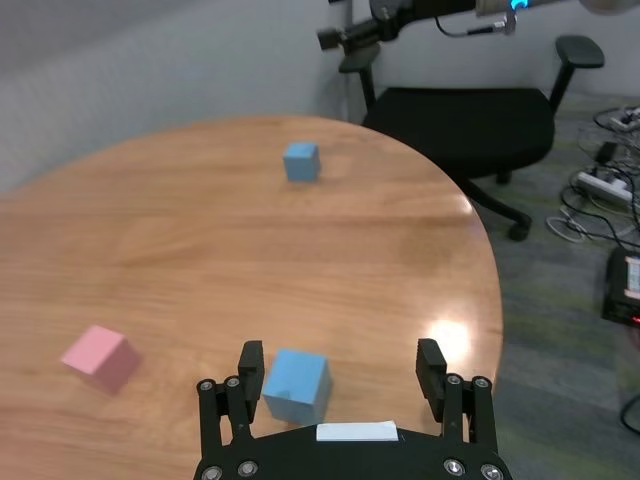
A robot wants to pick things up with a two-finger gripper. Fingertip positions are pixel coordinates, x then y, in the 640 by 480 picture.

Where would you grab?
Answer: [[281, 169], [327, 169]]

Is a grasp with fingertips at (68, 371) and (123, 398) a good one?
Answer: Yes

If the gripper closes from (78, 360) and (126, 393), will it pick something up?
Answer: Yes

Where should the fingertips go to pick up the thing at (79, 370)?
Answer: [[66, 413], [153, 332]]

